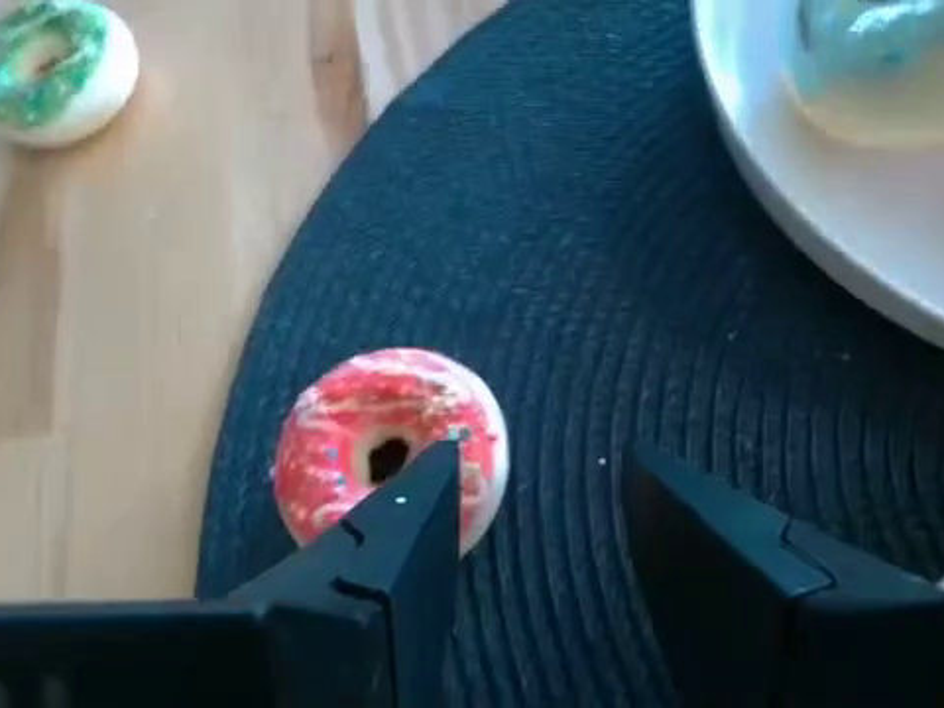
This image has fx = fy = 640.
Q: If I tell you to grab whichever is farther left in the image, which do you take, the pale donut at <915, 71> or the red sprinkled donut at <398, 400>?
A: The red sprinkled donut
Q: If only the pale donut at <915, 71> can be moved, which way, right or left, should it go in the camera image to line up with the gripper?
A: Left
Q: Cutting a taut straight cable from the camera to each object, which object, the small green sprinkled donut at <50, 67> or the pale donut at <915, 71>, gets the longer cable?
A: The small green sprinkled donut
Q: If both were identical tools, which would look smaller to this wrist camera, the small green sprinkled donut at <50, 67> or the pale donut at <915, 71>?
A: The small green sprinkled donut
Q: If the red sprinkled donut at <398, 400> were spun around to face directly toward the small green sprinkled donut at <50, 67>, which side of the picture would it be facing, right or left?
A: Left
